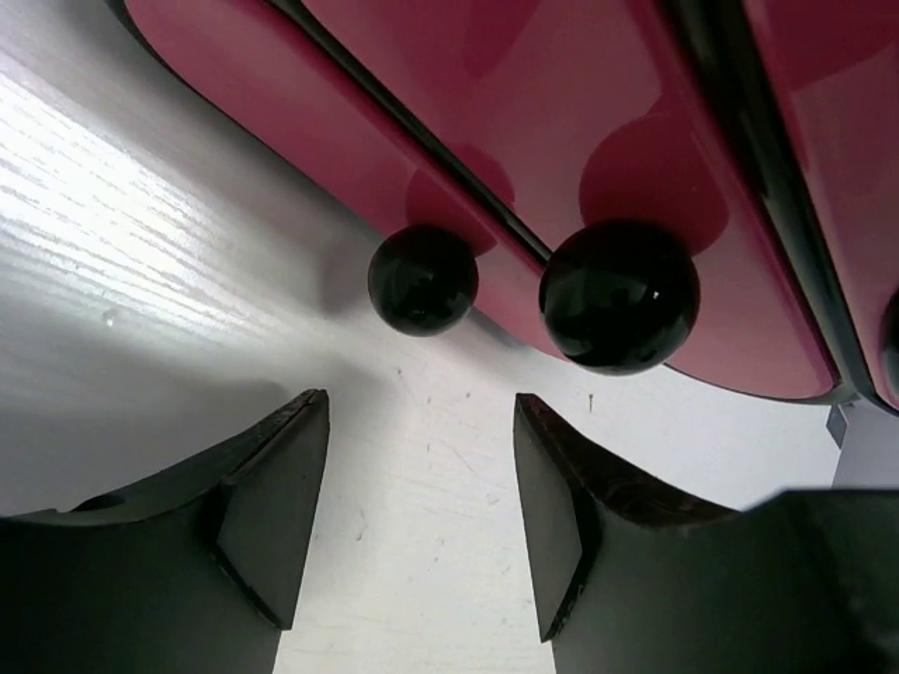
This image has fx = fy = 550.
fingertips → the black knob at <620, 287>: 7 centimetres
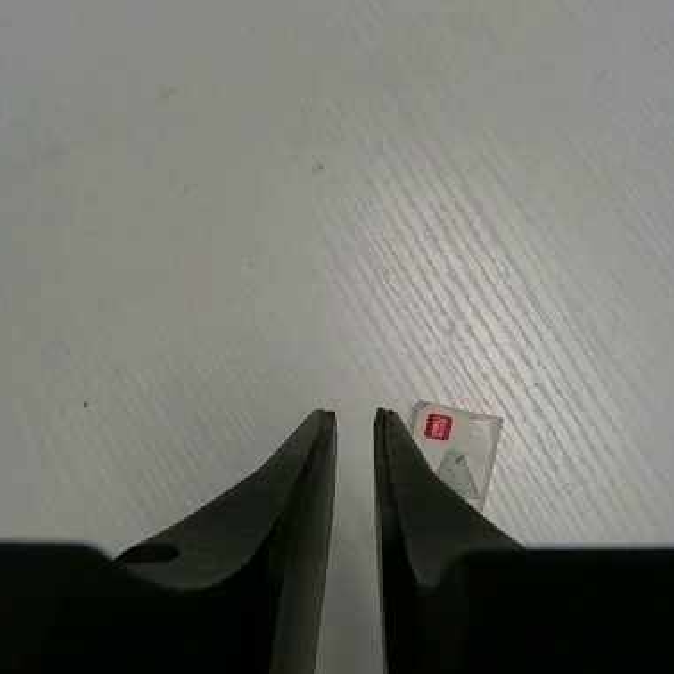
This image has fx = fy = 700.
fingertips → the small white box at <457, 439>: 10 centimetres
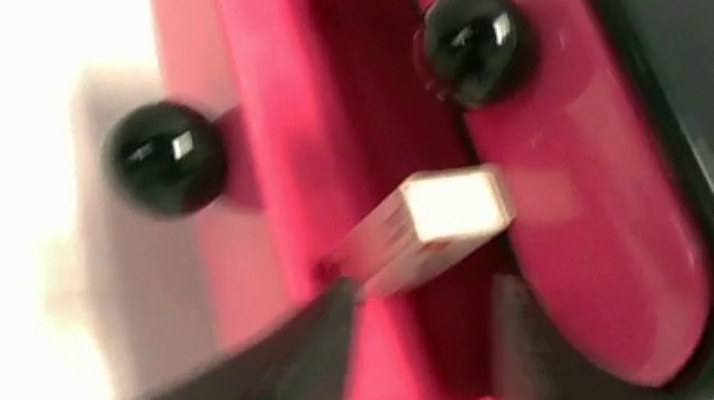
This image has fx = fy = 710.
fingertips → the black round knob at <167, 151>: 7 centimetres
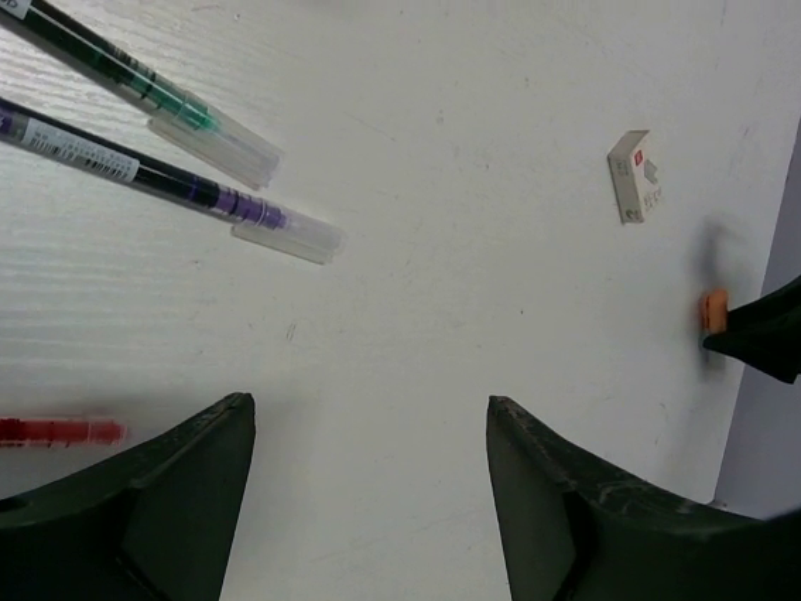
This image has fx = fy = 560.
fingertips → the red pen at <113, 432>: 9 centimetres
